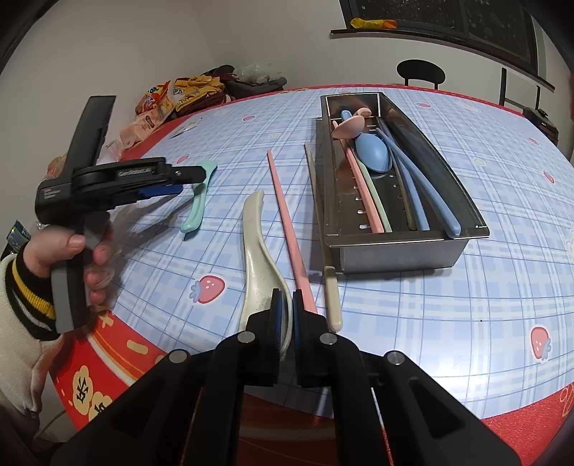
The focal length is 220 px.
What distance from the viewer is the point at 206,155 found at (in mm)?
327

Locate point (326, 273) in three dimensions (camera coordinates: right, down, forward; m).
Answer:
(0.026, 0.022, 0.137)

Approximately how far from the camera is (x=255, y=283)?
0.147m

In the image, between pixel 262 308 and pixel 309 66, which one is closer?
pixel 262 308

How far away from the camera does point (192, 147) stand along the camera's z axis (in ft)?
1.234

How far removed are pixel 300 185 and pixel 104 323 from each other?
0.248 m

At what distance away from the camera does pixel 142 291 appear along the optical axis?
0.562 ft

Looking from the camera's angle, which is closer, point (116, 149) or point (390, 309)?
point (390, 309)

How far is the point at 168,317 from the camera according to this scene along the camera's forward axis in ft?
0.485

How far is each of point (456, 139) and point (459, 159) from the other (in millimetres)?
60

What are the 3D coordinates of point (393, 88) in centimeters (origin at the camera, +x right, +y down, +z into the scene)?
(26.0, -36.3, 39.5)

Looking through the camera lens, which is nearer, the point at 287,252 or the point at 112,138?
the point at 287,252

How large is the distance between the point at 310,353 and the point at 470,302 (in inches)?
4.40

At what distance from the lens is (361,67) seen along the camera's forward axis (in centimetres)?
88.8

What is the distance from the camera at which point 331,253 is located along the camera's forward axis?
5.85 inches

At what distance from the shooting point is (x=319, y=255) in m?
0.155

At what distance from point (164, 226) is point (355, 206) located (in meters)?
0.205
